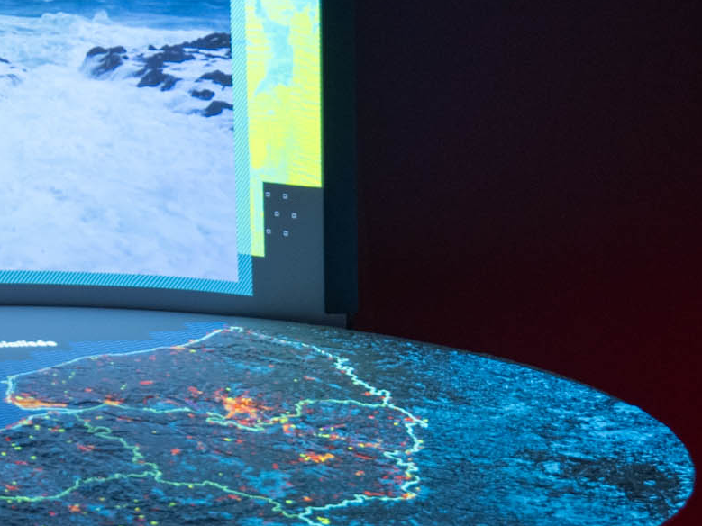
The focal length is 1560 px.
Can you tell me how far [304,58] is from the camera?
148 inches

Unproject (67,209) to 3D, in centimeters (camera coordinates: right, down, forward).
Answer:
(-69, -13, 375)

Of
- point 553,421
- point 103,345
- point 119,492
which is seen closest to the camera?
point 119,492

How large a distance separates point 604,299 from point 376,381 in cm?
140

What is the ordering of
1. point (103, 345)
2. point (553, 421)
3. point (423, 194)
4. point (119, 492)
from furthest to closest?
point (423, 194), point (103, 345), point (553, 421), point (119, 492)

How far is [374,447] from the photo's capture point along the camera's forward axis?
8.13 ft

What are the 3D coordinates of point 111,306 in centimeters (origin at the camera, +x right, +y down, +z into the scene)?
(-59, 11, 381)

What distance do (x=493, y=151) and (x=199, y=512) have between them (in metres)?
2.18

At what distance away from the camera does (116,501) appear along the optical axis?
2.16 meters

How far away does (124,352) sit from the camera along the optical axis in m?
3.27

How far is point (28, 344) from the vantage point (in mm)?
3336

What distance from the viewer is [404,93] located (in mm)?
4010

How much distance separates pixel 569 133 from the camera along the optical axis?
13.7 feet

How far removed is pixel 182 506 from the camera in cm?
213

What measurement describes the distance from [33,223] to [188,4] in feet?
2.13

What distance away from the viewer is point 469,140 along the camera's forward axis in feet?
13.4

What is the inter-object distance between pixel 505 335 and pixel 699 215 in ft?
2.06

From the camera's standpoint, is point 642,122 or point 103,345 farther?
point 642,122

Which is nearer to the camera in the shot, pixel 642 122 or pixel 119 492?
pixel 119 492

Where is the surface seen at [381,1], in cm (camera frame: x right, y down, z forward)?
(8, -67, 397)

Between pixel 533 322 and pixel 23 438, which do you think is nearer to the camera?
pixel 23 438

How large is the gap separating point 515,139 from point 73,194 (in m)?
1.17

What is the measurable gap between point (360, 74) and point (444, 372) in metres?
1.13
